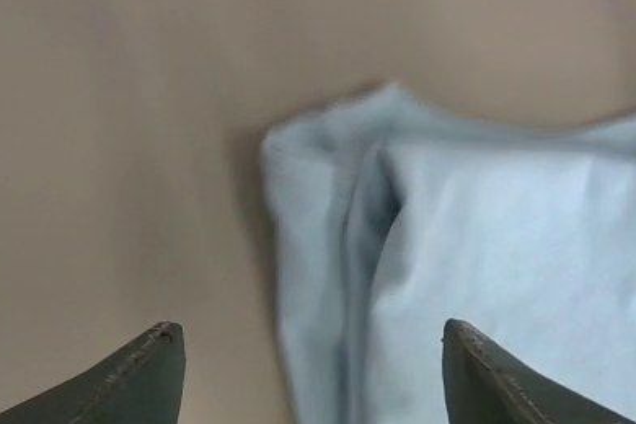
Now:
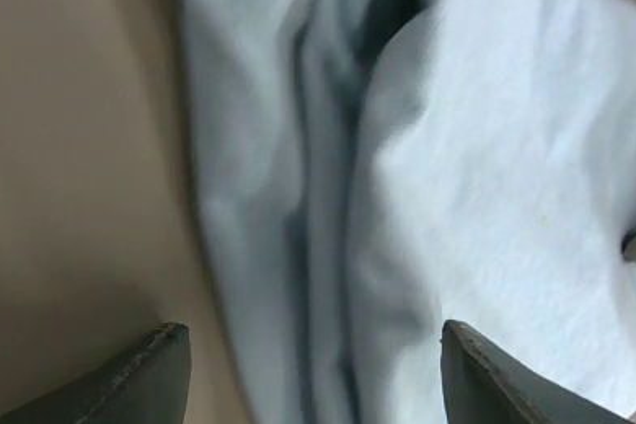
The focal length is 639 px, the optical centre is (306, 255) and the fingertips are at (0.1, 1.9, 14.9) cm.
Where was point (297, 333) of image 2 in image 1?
out of view
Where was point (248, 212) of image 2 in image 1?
[306, 336]
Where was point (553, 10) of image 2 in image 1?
[602, 191]
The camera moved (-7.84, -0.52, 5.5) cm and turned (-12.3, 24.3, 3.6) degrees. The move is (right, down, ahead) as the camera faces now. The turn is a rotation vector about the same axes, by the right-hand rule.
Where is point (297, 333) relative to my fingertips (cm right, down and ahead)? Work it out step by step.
In image 1: out of view, so can't triangulate
Depth: about 16.9 cm
Right of the camera = (x - centre x) * depth / focal length = (297 - 306) * 16.9 / 639 = -0.2 cm
Down from the camera = (y - centre y) * depth / focal length = (333 - 255) * 16.9 / 639 = 2.1 cm
Offset = (right, down, depth) - fingertips = (-0.2, 2.1, 16.9) - (0.1, 1.9, 14.9) = (-0.3, 0.2, 2.0) cm
Is that point where the fingertips would close? maybe
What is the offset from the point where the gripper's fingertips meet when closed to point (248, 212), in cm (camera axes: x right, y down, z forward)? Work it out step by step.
In image 1: (306, 336)
Lens distortion: small
Corrected for the turn = (306, 336) rotated by (12.3, -24.3, -3.6) degrees = (18, 206)
Parallax in x = 18 - 248 = -230 px
Pixels from centre = 18 - 306 = -288 px
Depth = (focal length * move right - pixels from centre * move ahead) / parallax = (639 * (-7.84) - (-288) * 5.5) / (-230) = (-5009.76 - (-1584)) / (-230) = -3425.76 / (-230) = 14.9 cm
Right of the camera = (x - centre x) * depth / focal length = (248 - 306) * 14.9 / 639 = -1.4 cm
Down from the camera = (y - centre y) * depth / focal length = (212 - 255) * 14.9 / 639 = -1.0 cm
Offset = (right, down, depth) - fingertips = (-1.4, -1.0, 14.9) - (0.1, 1.9, 14.9) = (-1.5, -2.9, 0.0) cm
Is that point where the fingertips would close? no
